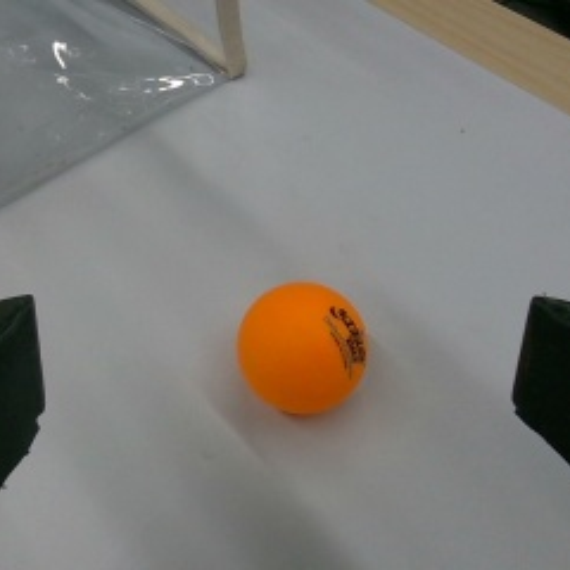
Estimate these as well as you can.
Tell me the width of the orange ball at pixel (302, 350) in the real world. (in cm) 3.7cm
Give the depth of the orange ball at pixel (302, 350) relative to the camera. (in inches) 5.6in
